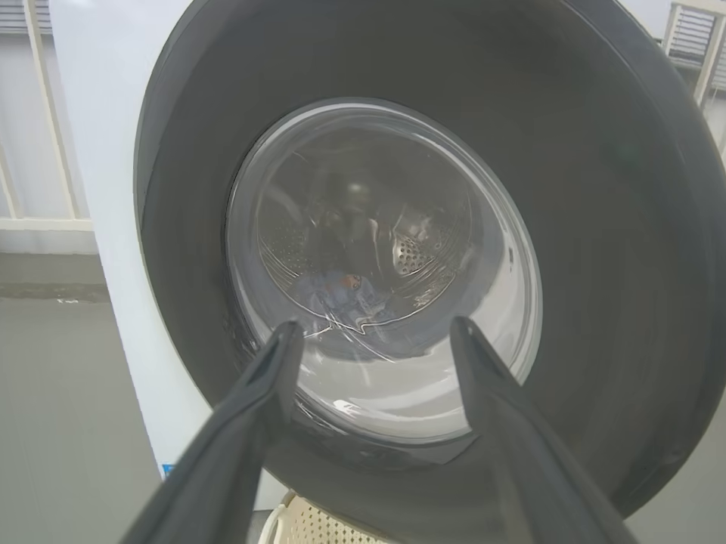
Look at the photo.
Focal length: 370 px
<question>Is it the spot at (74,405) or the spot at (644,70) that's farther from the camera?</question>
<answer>the spot at (74,405)</answer>
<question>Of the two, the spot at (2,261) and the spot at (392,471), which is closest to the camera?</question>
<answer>the spot at (392,471)</answer>
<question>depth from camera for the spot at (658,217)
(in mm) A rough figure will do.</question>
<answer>approximately 167 mm</answer>
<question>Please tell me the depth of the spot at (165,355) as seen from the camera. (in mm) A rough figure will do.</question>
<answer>approximately 448 mm</answer>
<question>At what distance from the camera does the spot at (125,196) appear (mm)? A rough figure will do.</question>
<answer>approximately 375 mm</answer>
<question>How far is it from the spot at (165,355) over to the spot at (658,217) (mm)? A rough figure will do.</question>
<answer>approximately 489 mm</answer>
